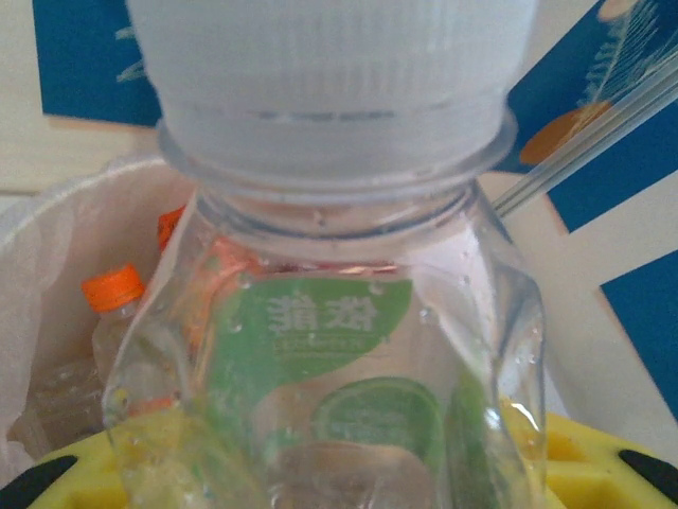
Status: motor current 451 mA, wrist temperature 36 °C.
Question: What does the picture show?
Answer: A clear plastic bottle with a white cap is close to the camera between yellow gripper parts, with a lined bin holding other bottles behind it.

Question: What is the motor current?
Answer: 451 mA

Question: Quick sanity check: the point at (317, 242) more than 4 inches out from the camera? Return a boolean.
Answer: True

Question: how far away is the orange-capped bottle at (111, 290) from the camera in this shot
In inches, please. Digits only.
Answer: 9.3

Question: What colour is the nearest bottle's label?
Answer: Mostly green

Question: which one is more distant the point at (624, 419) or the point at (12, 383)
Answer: point at (624, 419)

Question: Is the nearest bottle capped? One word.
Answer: Yes

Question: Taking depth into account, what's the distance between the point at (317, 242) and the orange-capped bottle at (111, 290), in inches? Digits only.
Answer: 5.1

